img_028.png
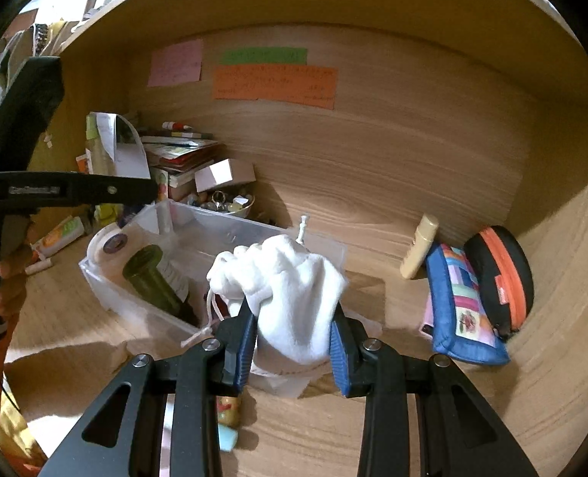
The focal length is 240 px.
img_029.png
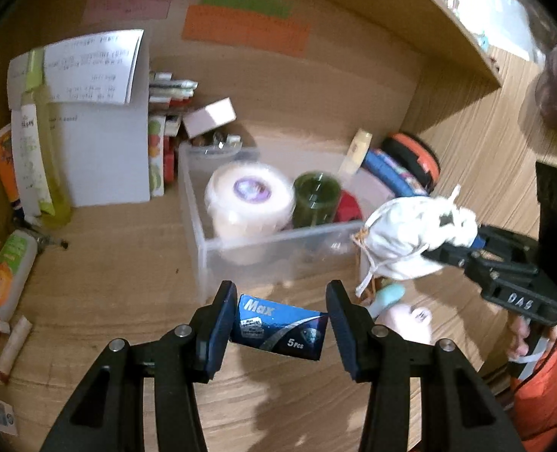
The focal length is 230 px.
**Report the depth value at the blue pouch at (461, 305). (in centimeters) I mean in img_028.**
20.8 centimeters

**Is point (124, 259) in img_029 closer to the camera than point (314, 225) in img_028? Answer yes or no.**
yes

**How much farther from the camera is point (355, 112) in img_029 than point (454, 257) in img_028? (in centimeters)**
17.4 centimeters

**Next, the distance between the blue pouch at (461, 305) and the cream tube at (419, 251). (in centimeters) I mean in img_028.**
11.0 centimeters

